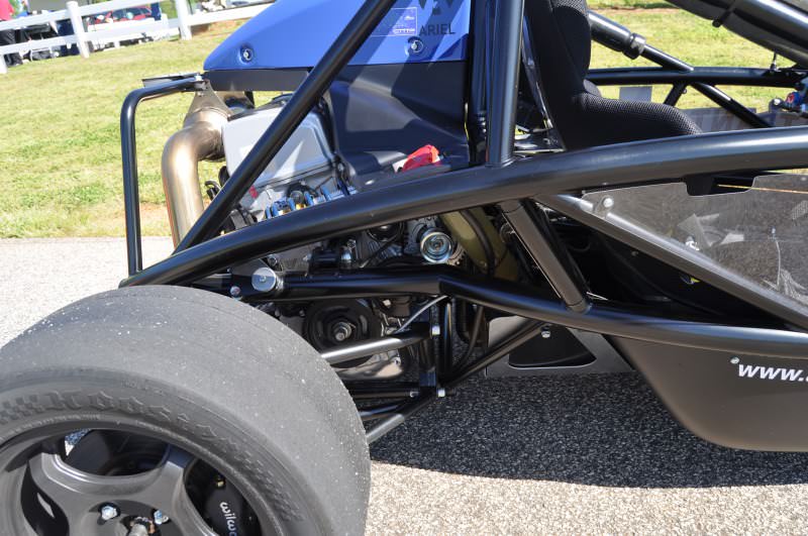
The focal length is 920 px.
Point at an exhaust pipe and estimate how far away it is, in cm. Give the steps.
Position in the image: (189, 159)
Endpoints: (175, 244), (209, 89)
Span in the image = √((209 − 175)² + (244 − 89)²) = 159 px
True span ≈ 37.3 cm
Distance = focal length × true span / span in the image = 920 × 37.3 / 159 = 215.8 cm
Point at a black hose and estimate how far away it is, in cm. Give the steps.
Position in the image: (489, 271)
Endpoints: (463, 365), (475, 216)
Span in the image = √((475 − 463)² + (365 − 216)²) = 149 px
True span ≈ 31.7 cm
Distance = focal length × true span / span in the image = 920 × 31.7 / 149 = 195.7 cm
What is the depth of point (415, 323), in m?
2.037
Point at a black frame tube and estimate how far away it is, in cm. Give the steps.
Position in the image: (132, 158)
Endpoints: (130, 274), (155, 84)
Span in the image = √((155 − 130)² + (274 − 84)²) = 192 px
True span ≈ 44.4 cm
Distance = focal length × true span / span in the image = 920 × 44.4 / 192 = 212.8 cm
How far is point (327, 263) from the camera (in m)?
2.012
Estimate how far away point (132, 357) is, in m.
1.570
